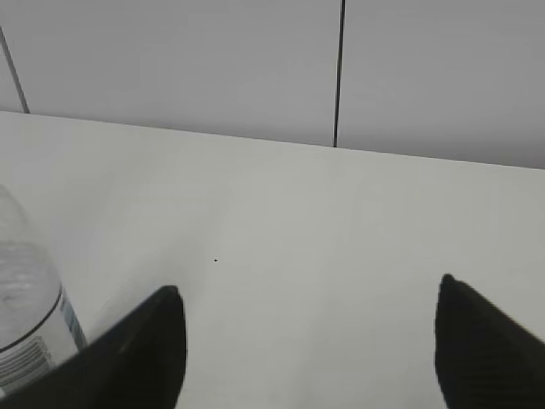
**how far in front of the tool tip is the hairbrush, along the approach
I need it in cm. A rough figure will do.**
hairbrush not visible

**Give the pixel coordinates of the bottle.**
(30,311)

